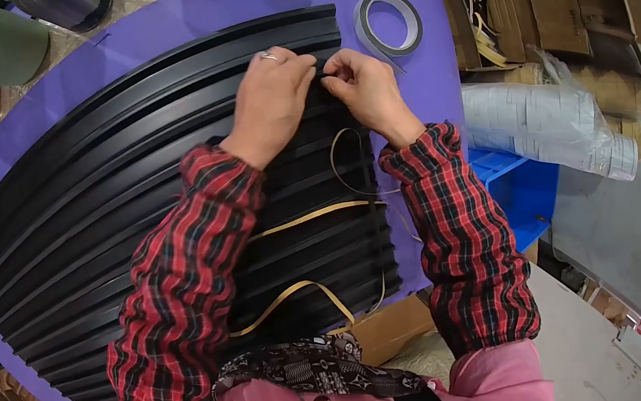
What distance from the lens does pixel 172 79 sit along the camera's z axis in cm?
23.9

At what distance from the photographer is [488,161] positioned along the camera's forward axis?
41.71 inches

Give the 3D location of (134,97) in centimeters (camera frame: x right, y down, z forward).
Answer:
(-19.7, -11.7, 22.9)

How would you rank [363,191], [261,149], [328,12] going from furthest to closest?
1. [363,191]
2. [328,12]
3. [261,149]

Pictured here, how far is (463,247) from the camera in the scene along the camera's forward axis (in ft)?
0.80

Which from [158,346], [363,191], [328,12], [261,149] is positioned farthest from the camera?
[363,191]

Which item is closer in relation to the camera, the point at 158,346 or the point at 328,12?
the point at 158,346

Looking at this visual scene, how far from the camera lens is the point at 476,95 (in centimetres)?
89.1

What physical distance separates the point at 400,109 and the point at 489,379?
25.7cm

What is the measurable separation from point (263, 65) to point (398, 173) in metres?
0.16

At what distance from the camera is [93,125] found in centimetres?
21.6

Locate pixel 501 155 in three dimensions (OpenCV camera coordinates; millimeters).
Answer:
(837, -233, 1061)

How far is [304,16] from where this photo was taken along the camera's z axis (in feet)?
0.85

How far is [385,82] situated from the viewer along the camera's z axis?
24.4 cm

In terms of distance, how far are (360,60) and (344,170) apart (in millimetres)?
136

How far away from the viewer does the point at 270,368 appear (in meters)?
0.24

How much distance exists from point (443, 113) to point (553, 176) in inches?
55.87

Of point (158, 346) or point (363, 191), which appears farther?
point (363, 191)

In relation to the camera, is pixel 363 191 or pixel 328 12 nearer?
pixel 328 12

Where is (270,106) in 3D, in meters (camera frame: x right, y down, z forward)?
(-0.041, -0.077, 0.213)

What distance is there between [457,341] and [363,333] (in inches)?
40.40

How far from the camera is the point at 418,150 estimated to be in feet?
0.76

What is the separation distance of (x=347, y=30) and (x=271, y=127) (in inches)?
7.70
